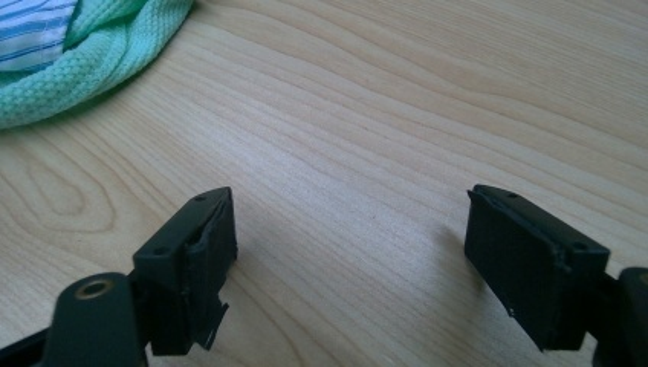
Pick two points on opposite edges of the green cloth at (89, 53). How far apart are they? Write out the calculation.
Physical span ≈ 3.2 cm
Edges: (70, 23), (111, 87)
Span in pixels = √((111 − 70)² + (87 − 23)²) = 76 px
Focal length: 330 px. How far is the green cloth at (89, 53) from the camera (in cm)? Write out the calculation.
Distance = focal length × physical span ÷ span in pixels = 330 × 3.2 ÷ 76 = 13.9 cm
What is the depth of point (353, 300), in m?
0.100
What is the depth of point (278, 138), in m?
0.129
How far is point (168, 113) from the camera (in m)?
0.134
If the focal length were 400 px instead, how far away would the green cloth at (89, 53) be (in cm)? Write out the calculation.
Distance = focal length × physical span ÷ span in pixels = 400 × 3.2 ÷ 76 = 16.8 cm
